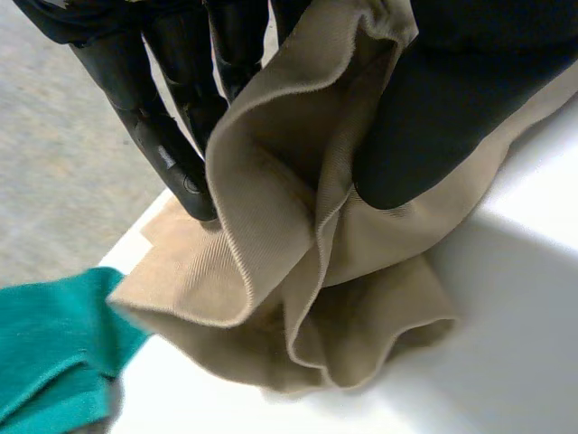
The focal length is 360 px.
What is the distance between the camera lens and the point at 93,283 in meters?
0.350

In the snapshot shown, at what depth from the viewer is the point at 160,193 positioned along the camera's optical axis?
641 millimetres

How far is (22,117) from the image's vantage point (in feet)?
1.706

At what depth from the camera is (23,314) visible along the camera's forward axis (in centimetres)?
29.4

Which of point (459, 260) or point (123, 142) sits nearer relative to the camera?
point (459, 260)

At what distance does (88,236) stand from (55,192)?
90mm

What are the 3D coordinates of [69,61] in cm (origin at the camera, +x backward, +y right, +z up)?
(-52.4, -32.9, 23.6)

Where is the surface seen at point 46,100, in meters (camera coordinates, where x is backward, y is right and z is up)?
(-0.527, -0.365, 0.179)

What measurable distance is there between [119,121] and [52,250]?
9.64 inches

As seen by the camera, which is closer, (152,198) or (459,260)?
(459,260)

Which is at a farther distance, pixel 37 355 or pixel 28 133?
pixel 28 133

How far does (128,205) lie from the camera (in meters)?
0.623

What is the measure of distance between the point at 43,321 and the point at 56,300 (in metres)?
0.026

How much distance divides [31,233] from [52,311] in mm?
352

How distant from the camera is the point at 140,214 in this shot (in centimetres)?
63.5

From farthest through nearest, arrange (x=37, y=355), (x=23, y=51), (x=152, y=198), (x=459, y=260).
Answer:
(x=152, y=198) → (x=23, y=51) → (x=37, y=355) → (x=459, y=260)

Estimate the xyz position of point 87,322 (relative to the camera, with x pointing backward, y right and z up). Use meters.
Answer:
(-0.301, -0.173, -0.087)

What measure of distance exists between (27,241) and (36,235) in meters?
0.017

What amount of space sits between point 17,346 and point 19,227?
1.251ft

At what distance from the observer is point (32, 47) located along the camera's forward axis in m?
0.500

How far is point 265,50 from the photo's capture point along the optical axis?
0.628 meters

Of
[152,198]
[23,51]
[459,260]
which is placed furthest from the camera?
[152,198]

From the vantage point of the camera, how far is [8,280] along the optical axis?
1.903ft
